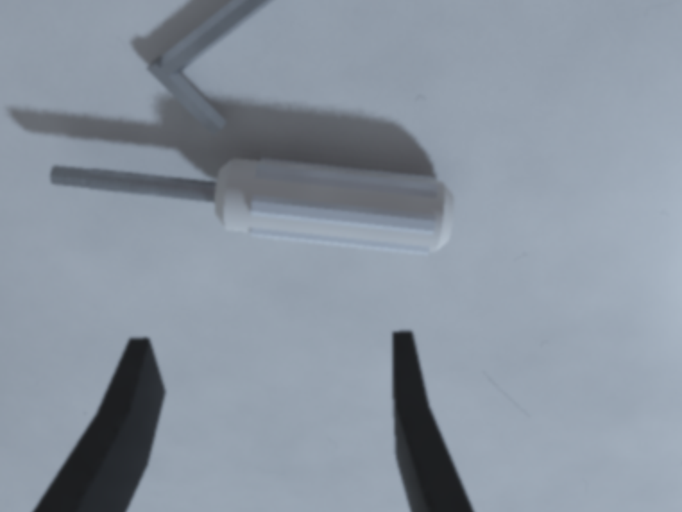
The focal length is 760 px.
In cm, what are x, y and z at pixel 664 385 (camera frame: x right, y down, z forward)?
(11.1, 4.5, 25.7)

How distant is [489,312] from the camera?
24.0cm

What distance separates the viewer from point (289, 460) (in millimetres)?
297

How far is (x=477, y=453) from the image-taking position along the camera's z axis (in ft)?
0.944

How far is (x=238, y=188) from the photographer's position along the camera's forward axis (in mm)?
193

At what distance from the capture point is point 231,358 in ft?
0.856

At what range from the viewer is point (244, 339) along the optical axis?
0.254m

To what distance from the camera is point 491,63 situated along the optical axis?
0.185m

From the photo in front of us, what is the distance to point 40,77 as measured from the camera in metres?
0.195

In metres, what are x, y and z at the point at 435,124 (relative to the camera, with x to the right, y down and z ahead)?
(0.025, -0.035, 0.197)
